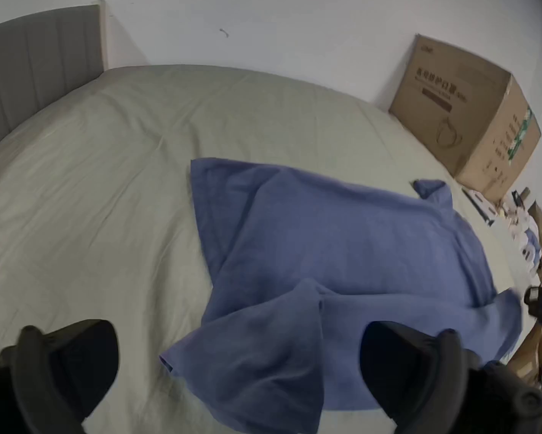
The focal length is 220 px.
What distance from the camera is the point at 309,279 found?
208mm

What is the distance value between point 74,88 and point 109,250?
2.816 feet

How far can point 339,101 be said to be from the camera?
77.6 cm

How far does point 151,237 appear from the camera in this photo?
0.201 meters

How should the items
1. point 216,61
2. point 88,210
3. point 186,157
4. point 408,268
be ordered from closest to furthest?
1. point 88,210
2. point 408,268
3. point 186,157
4. point 216,61

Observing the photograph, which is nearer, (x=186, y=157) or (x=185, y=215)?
(x=185, y=215)

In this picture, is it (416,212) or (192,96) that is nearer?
(416,212)

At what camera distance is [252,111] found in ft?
1.545

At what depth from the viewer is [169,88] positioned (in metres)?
0.503

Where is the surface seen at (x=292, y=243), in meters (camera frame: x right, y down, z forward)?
(0.024, 0.029, 0.236)

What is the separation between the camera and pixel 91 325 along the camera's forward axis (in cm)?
5.3

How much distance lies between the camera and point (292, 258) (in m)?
0.222

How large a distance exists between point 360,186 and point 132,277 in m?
0.361

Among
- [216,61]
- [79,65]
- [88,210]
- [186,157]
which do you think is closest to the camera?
[88,210]

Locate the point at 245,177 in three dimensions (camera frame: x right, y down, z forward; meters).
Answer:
(-0.035, -0.054, 0.290)

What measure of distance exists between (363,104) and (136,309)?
3.677 ft

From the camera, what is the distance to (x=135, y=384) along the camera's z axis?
11.1 centimetres

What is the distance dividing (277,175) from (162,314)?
0.758ft

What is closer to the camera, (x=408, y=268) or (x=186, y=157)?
(x=408, y=268)

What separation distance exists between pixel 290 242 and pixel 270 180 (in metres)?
0.101

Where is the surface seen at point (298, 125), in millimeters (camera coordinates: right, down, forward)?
(67, -211, 472)

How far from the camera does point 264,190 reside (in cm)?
28.3

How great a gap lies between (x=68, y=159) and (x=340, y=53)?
3.684 feet
